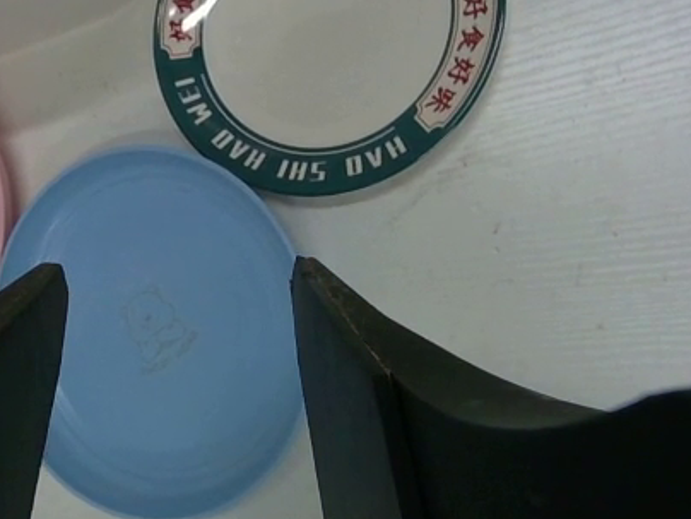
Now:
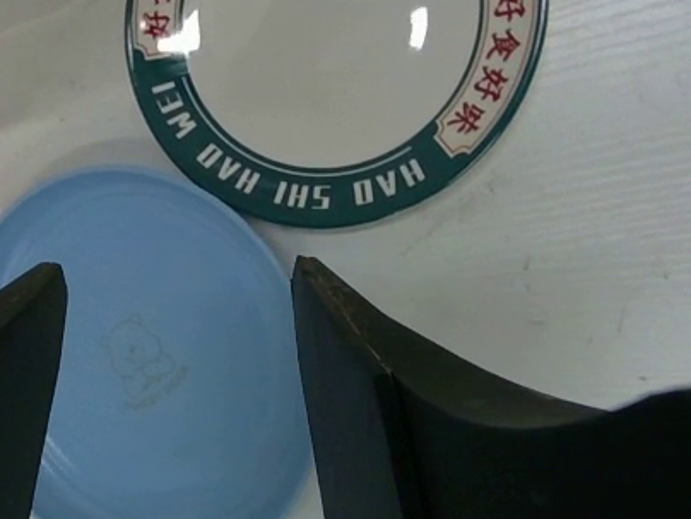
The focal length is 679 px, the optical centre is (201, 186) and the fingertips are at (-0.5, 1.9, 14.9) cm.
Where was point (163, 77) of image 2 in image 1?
[184, 74]
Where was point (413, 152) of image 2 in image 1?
[396, 131]
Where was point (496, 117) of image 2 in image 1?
[465, 96]
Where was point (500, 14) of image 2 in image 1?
[467, 13]
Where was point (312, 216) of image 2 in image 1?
[310, 187]
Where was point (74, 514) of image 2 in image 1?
[87, 472]
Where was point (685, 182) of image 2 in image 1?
[628, 152]
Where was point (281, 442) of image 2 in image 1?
[278, 404]
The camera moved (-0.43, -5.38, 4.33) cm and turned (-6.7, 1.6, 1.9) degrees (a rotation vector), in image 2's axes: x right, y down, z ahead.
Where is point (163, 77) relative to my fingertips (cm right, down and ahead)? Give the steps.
In image 1: (184, 74)
Lens distortion: small
Without the rotation = (184, 74) rotated by (6.7, -1.6, -1.9) degrees = (159, -9)
Parallax in y = -9 - 77 = -86 px
Pixels from centre = -9 - 186 = -195 px
Depth = (focal length × move down - pixels from centre × move ahead) / parallax = (679 × (-5.38) - (-195) × 4.33) / (-86) = (-3653.02 - (-844.35)) / (-86) = -2808.67 / (-86) = 32.7 cm
Right of the camera = (x - centre x) × depth / focal length = (163 - 201) × 32.7 / 679 = -1.8 cm
Down from the camera = (y - centre y) × depth / focal length = (77 - 186) × 32.7 / 679 = -5.2 cm
From the fingertips = (right, down, depth) - fingertips = (-1.8, -5.2, 32.7) - (-0.5, 1.9, 14.9) = (-1.3, -7.1, 17.8) cm
If I closed now, would that point be between the fingertips? no
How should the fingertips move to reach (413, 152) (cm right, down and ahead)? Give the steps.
In image 1: (396, 131)
Lens distortion: small
Without the rotation = (396, 131) rotated by (6.7, -1.6, -1.9) degrees = (375, 44)
Parallax in y = 44 - 152 = -108 px
Pixels from centre = 44 - 186 = -142 px
Depth = (focal length × move down - pixels from centre × move ahead) / parallax = (679 × (-5.38) - (-142) × 4.33) / (-108) = (-3653.02 - (-614.86)) / (-108) = -3038.16 / (-108) = 28.1 cm
Right of the camera = (x - centre x) × depth / focal length = (413 - 201) × 28.1 / 679 = 8.8 cm
Down from the camera = (y - centre y) × depth / focal length = (152 - 186) × 28.1 / 679 = -1.4 cm
From the fingertips = (right, down, depth) - fingertips = (8.8, -1.4, 28.1) - (-0.5, 1.9, 14.9) = (9.3, -3.3, 13.2) cm
If I closed now, would that point be between the fingertips? no
